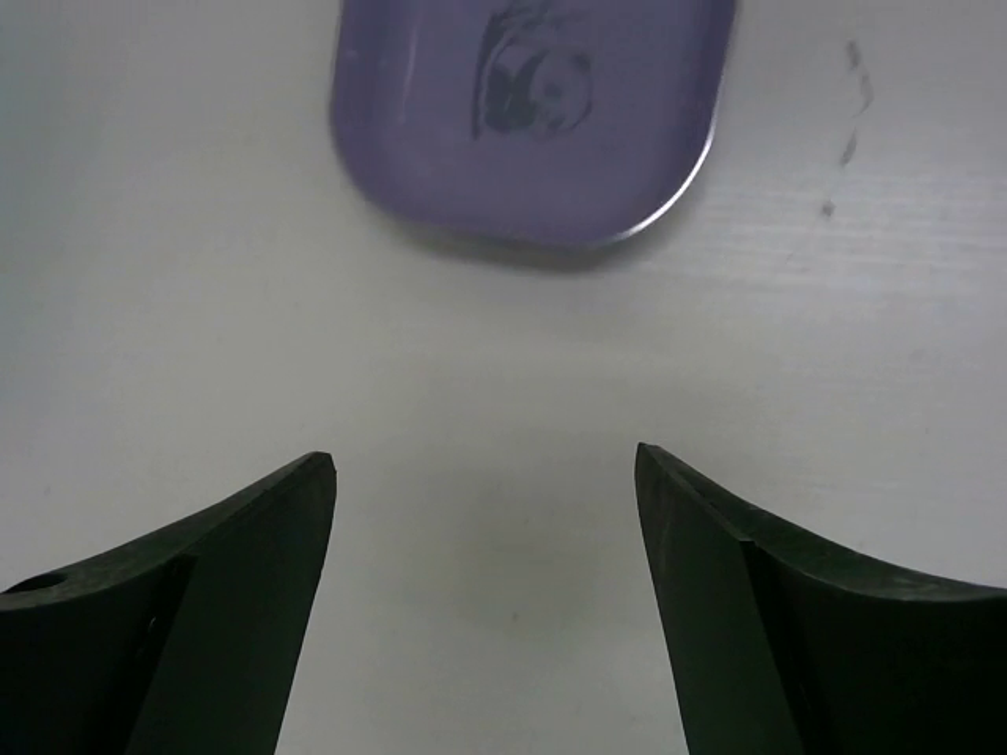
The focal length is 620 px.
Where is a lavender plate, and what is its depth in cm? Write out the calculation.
Location: (543, 121)
Endpoints: (332, 123), (711, 123)
Span in pixels = 711 - 332 = 379 px
True span ≈ 14.0 cm
Depth = focal length × true span / span in pixels = 620 × 14.0 / 379 = 22.9 cm
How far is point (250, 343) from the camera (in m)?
0.29
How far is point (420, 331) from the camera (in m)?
0.27
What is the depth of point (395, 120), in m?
0.25
